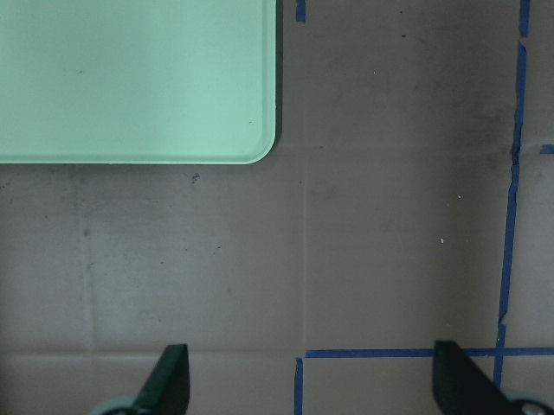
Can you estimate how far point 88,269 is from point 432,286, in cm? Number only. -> 39.1
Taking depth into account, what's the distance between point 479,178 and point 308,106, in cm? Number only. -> 20.5
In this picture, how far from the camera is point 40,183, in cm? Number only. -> 43.8
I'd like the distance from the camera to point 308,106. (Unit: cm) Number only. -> 43.0
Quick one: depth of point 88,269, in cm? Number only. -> 45.3
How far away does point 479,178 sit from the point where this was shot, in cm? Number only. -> 44.3
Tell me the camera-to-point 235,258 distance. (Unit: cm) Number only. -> 45.3
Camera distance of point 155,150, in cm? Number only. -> 43.4
